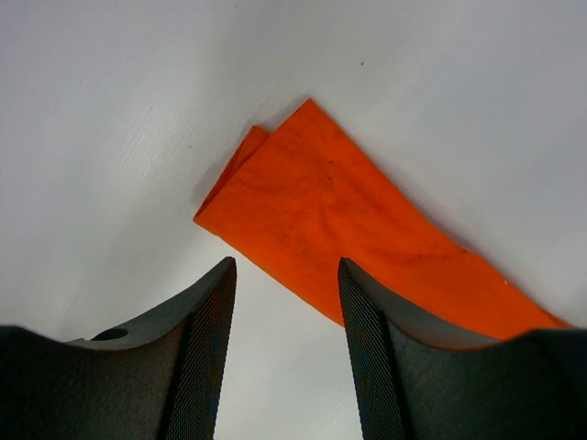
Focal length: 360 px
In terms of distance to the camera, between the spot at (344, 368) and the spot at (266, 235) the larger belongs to the spot at (344, 368).
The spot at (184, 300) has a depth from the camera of 99 mm.
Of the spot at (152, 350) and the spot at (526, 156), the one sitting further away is the spot at (526, 156).
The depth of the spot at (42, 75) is 277 mm.
